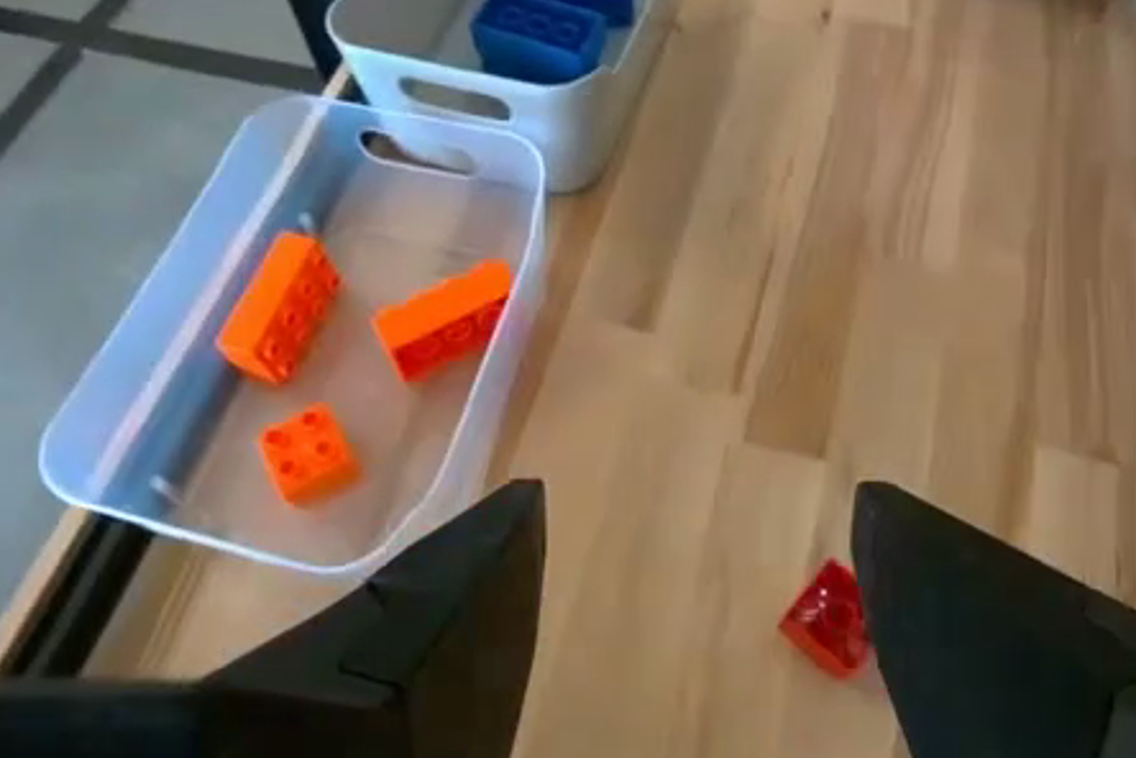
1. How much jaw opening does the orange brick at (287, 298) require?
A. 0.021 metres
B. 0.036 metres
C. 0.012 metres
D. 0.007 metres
B
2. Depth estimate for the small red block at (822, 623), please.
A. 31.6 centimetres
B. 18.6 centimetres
A
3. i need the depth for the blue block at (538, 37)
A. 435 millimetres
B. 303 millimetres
A
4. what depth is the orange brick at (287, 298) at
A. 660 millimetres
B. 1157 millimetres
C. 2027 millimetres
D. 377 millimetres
D
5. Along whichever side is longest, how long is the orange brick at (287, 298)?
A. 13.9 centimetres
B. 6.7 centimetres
B
